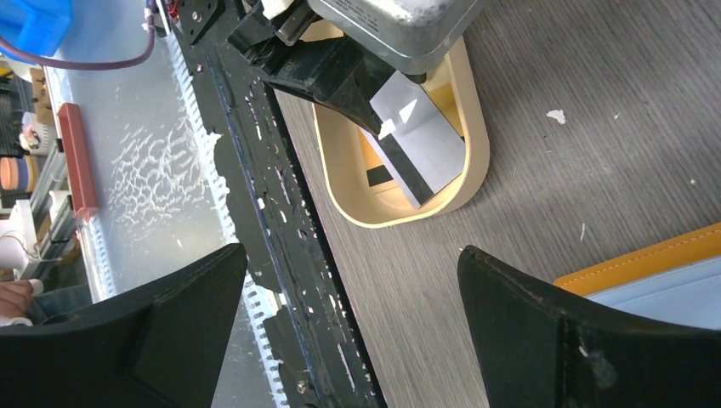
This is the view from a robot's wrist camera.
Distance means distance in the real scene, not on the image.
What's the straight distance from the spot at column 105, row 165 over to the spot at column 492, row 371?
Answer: 67.5 cm.
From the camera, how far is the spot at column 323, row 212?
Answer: 31.3 cm.
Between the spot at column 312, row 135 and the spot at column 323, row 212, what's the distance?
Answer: 6.7 cm.
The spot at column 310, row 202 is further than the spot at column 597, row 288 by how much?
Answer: 13.5 cm.
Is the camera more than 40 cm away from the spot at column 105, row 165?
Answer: Yes.
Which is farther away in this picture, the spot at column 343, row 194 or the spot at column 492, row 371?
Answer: The spot at column 343, row 194.
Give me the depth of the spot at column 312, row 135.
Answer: 31.6 cm.
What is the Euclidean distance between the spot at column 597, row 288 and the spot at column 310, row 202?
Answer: 22.0 cm.
